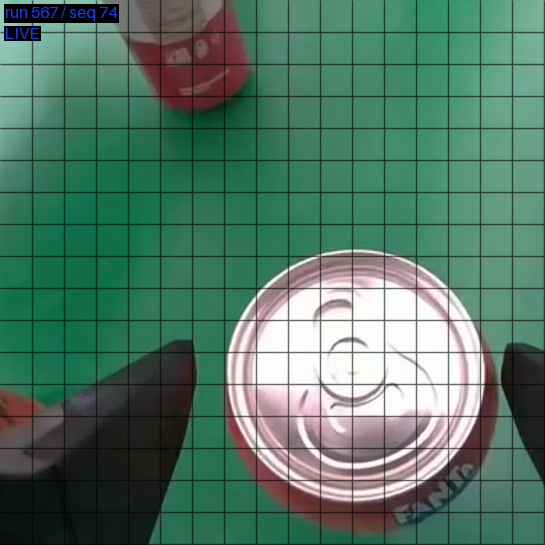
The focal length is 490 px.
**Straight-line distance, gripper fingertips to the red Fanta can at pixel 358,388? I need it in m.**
0.010 m

